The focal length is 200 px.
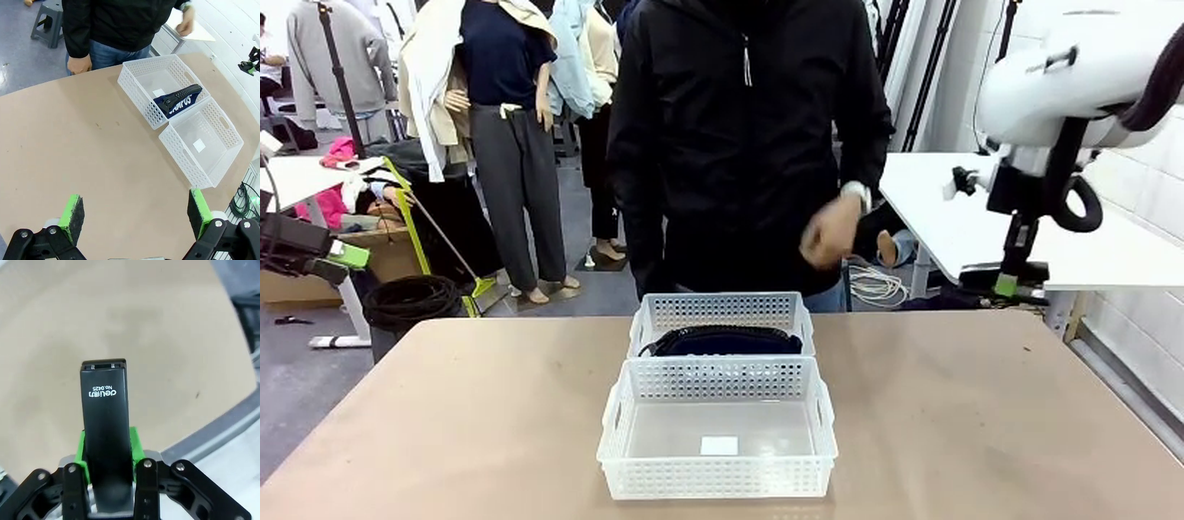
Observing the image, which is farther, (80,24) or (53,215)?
(80,24)

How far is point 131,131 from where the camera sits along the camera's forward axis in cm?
52.1

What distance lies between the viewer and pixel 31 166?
1.193 ft

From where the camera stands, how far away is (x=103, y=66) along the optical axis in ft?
2.54

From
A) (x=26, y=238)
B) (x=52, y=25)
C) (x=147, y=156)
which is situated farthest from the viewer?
(x=52, y=25)

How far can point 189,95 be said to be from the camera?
0.60 m

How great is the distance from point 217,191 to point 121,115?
383 millimetres

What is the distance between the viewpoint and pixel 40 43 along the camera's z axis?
5.647 ft

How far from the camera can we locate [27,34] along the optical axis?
1.70 meters

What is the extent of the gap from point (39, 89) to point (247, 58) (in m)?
1.92

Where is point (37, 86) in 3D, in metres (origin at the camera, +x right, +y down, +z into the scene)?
(-0.236, -0.113, 0.457)

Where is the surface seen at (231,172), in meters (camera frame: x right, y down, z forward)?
(0.367, 0.152, 0.636)

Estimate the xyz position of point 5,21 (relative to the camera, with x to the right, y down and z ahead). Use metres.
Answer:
(-1.391, -1.231, 1.650)

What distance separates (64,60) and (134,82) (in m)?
1.48

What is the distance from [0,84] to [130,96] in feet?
4.35

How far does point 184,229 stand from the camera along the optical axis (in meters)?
0.45

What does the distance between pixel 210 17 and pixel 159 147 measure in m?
1.85

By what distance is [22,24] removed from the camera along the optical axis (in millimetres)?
1741

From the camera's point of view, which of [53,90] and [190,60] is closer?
[53,90]

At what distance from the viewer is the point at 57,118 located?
0.44m

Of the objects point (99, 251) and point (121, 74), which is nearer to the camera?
point (99, 251)

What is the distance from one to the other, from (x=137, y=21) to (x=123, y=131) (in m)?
0.38

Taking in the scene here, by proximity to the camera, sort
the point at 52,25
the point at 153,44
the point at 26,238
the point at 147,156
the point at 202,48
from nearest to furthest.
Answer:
1. the point at 26,238
2. the point at 147,156
3. the point at 52,25
4. the point at 202,48
5. the point at 153,44
